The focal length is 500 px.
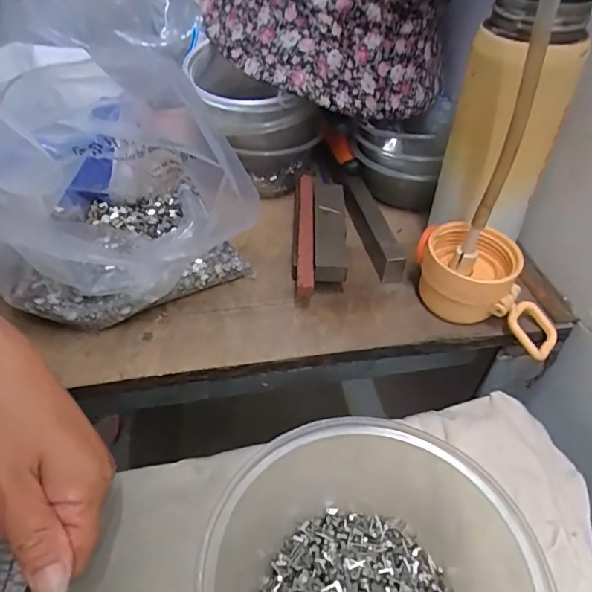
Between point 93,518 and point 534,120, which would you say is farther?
point 534,120

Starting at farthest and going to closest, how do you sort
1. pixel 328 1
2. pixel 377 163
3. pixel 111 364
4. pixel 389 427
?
pixel 377 163 → pixel 328 1 → pixel 111 364 → pixel 389 427

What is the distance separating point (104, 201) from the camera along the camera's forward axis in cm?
39.6

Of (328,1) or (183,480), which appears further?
(328,1)

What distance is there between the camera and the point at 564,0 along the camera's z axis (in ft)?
0.837

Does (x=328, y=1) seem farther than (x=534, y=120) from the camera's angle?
Yes

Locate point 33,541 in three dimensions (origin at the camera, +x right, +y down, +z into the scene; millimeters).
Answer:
(-113, 105, 212)

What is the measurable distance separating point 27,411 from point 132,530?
0.322 feet

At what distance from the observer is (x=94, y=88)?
377 millimetres

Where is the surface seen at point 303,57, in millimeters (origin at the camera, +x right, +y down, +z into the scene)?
(5, -181, 376)

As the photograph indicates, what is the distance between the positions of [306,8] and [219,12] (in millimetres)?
93

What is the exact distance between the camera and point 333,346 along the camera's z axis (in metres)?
0.342

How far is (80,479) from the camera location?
0.225m

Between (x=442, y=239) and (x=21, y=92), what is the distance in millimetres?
331

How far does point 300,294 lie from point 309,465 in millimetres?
126

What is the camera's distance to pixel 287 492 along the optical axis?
0.281 meters

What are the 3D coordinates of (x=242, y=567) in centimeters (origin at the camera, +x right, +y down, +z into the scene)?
(-2.9, 14.6, 26.6)

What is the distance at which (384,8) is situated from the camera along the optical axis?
1.236ft

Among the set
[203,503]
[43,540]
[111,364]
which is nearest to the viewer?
[43,540]

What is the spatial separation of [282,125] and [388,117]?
0.301ft

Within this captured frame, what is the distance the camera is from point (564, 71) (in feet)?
0.915

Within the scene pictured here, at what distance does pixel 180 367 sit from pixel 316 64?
0.245m

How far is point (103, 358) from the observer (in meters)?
0.328
